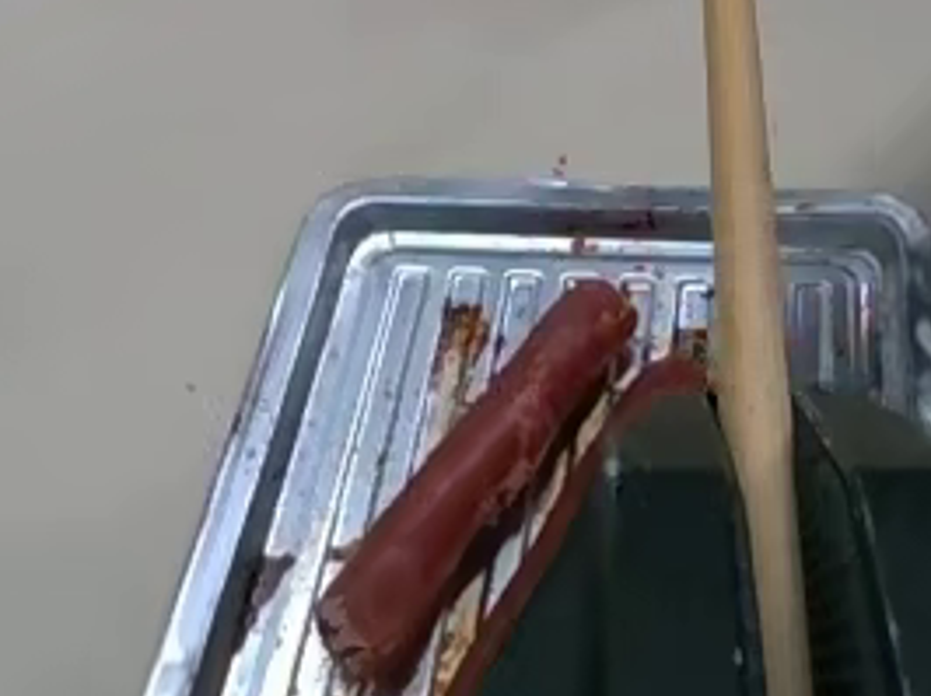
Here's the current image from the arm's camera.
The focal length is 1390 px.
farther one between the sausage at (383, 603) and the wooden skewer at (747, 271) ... sausage
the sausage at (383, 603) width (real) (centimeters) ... 2
